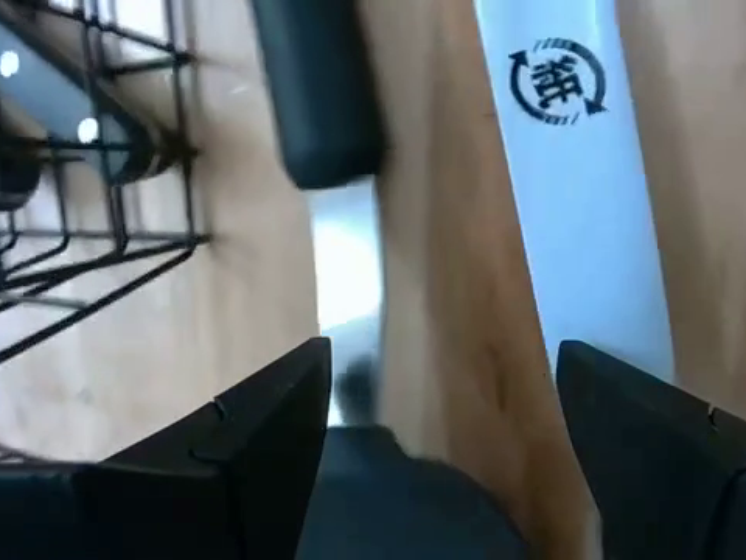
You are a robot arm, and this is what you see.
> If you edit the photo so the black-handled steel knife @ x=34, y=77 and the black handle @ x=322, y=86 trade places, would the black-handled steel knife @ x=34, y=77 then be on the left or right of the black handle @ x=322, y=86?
Right.
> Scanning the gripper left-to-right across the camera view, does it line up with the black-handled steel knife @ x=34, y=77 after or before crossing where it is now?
Before.
